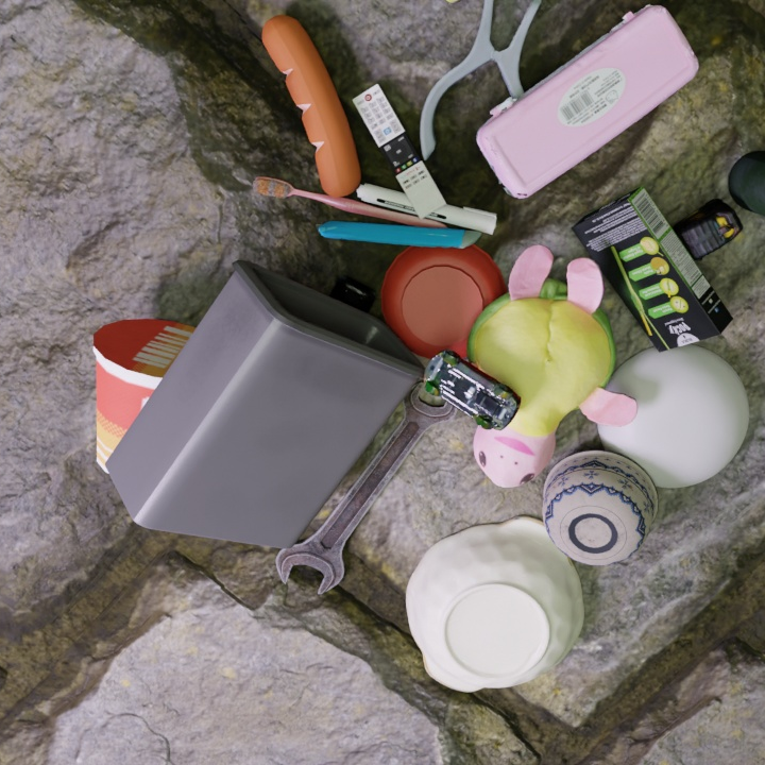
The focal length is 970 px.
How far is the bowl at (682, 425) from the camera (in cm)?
94.8
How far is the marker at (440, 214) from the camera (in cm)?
90.7
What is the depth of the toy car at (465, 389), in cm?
86.7
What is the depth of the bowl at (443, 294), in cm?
92.4
